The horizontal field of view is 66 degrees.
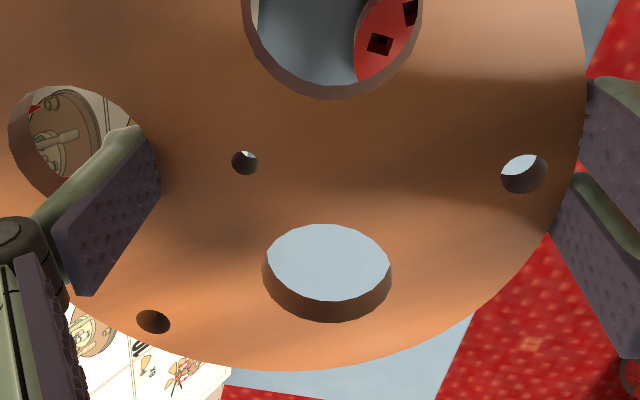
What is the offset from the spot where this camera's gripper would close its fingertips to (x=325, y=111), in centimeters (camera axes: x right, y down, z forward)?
(-0.9, -1.3, -1.0)

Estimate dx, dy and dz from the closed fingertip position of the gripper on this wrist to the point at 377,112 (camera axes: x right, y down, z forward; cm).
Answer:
(0.4, -1.3, -1.1)

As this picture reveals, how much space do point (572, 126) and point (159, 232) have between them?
4.48 inches

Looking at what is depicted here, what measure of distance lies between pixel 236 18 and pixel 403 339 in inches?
4.35

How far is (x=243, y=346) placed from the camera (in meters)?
0.169

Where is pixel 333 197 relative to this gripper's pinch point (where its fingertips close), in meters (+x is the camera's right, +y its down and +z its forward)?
(-0.006, 0.008, 0.003)

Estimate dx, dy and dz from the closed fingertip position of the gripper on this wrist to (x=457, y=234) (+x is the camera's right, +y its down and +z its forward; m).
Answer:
(0.028, 0.018, 0.007)

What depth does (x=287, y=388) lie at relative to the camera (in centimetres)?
43.7

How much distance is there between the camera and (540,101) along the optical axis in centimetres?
11.5

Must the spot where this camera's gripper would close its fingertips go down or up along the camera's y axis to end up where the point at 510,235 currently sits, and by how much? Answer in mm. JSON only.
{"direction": "down", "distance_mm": 18}

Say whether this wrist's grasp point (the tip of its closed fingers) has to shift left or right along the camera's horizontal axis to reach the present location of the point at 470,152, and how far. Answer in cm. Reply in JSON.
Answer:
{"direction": "right", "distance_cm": 2.8}

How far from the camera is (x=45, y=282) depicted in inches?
3.39

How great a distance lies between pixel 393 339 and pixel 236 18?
4.31 inches

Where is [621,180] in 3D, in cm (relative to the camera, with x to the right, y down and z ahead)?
(6.2, -0.4, 10.1)

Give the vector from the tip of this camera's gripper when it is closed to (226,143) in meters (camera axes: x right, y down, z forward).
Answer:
(-0.034, -0.006, -0.003)

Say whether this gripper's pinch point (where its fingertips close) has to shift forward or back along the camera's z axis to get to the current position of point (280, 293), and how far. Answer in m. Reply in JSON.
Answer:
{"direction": "forward", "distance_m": 0.031}

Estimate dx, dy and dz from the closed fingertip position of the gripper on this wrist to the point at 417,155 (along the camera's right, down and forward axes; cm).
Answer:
(1.5, -0.3, -0.5)

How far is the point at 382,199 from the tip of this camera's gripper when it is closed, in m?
0.011

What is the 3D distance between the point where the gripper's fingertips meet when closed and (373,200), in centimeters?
1.0

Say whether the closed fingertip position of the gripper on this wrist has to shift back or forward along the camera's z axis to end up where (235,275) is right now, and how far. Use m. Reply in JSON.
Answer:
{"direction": "forward", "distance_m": 0.021}
